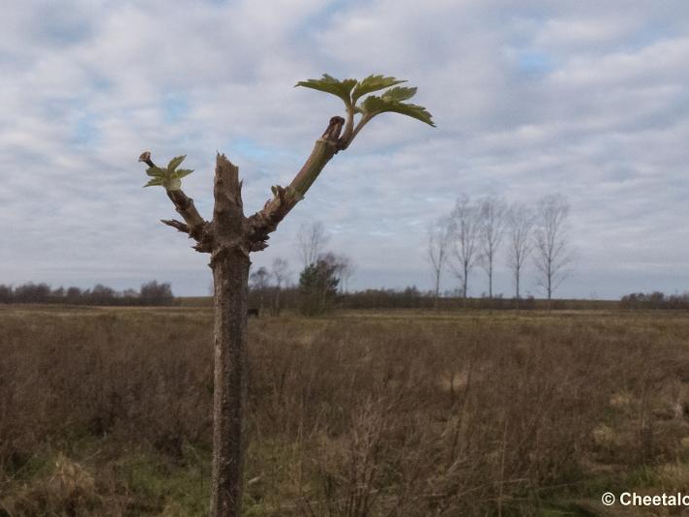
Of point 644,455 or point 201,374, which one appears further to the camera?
point 201,374

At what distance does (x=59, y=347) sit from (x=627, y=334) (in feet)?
43.9

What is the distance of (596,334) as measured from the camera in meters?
14.7

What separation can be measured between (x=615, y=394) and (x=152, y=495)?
5.24 meters

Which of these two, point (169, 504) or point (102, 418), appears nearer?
point (169, 504)

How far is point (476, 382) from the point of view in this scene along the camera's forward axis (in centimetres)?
607

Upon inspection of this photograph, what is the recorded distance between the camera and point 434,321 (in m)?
25.2

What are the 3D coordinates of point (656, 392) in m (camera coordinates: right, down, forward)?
(3.61, 1.55, 7.06)

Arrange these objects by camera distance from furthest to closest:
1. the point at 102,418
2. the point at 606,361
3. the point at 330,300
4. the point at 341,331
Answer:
the point at 330,300
the point at 341,331
the point at 606,361
the point at 102,418

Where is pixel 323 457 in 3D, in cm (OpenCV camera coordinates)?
(-12, 112, 343)

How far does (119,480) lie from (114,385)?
1947 mm

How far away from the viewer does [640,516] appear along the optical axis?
12.7 ft

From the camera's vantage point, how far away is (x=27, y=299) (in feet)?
177

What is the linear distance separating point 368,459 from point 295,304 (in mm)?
32609

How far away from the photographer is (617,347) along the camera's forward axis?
444 inches

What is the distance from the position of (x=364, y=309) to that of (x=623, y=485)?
4732cm

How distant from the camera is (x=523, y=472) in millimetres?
4115

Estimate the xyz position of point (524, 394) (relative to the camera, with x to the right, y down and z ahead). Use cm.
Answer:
(141, 106, 475)

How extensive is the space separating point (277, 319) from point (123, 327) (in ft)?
33.6

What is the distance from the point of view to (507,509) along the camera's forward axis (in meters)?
3.91

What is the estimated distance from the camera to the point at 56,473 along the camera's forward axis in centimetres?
397

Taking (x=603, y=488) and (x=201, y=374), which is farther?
(x=201, y=374)

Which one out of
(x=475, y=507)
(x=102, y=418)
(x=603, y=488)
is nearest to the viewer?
(x=475, y=507)
